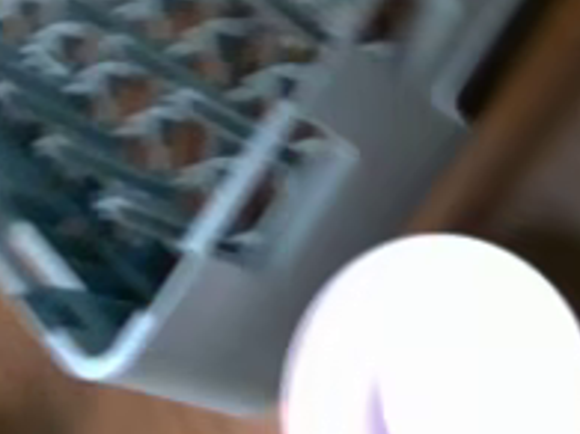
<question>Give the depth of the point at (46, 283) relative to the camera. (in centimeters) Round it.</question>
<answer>Approximately 43 cm</answer>
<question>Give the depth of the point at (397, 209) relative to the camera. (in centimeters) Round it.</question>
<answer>Approximately 41 cm</answer>
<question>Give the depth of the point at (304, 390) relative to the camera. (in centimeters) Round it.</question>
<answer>Approximately 38 cm</answer>
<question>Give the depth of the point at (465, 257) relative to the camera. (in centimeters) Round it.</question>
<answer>Approximately 36 cm</answer>
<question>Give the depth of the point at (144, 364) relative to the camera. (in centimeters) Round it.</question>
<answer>Approximately 37 cm</answer>
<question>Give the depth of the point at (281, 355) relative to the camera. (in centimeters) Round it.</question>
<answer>Approximately 42 cm</answer>
